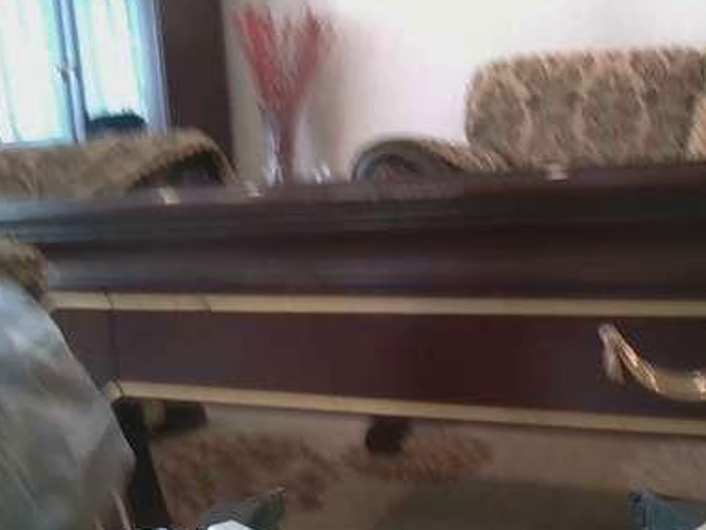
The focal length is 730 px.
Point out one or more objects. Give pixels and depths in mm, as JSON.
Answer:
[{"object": "dark glossy table", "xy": [582, 351], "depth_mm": 547}]

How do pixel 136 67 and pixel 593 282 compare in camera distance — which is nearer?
pixel 593 282

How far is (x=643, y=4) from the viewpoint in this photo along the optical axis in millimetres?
2465

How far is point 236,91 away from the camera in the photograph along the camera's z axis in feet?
10.682

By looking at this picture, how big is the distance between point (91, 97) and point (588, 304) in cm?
295.8

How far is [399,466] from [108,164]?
89.1 centimetres

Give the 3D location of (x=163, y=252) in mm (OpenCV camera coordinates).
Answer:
(-179, -10, 717)

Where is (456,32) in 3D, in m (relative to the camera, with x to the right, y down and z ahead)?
(0.394, -0.867, 2.778)

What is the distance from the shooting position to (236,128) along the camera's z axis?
327.1 centimetres

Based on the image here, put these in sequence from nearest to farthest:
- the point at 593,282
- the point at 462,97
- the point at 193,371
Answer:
the point at 593,282
the point at 193,371
the point at 462,97

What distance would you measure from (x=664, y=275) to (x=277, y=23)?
2.718 metres

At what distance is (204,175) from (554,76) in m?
1.242

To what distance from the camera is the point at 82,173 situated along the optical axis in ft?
5.447

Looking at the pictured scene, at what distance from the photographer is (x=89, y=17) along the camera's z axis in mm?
3095

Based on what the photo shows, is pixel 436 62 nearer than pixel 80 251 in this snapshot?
No

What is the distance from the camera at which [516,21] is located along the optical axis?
267.1 centimetres

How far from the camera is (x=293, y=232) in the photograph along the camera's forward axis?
2.096 feet

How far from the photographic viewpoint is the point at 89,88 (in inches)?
122.92
